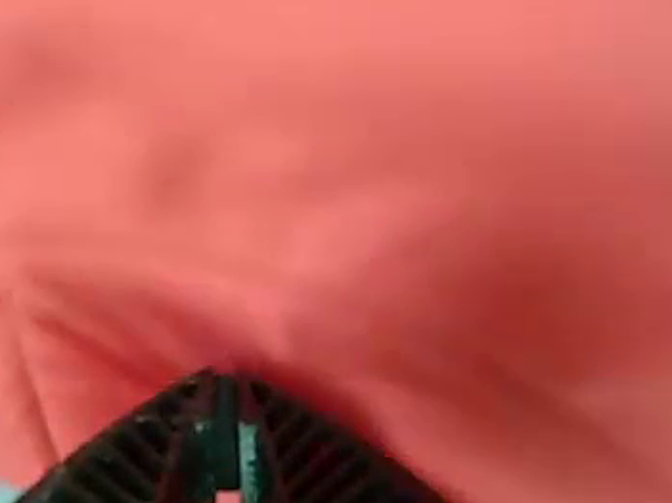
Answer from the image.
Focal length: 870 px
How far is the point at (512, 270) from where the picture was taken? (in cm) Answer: 13.4
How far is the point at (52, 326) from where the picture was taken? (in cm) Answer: 15.2
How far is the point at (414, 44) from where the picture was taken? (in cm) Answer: 11.6
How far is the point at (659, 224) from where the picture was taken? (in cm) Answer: 12.7
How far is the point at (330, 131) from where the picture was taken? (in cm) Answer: 12.5
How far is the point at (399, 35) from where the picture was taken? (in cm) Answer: 11.6
